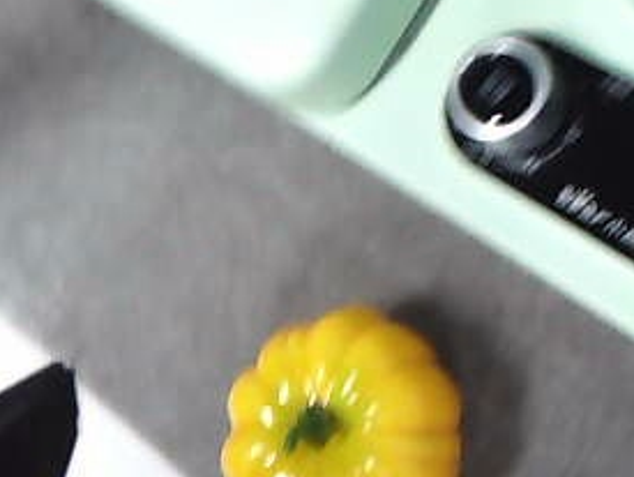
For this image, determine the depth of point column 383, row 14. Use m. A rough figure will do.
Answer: 0.34
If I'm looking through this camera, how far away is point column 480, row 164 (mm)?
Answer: 332
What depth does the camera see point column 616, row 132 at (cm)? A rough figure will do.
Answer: 31
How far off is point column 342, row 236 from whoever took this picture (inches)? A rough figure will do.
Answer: 16
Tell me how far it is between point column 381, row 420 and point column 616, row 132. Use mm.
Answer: 120
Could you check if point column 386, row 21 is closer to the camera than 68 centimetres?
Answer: Yes
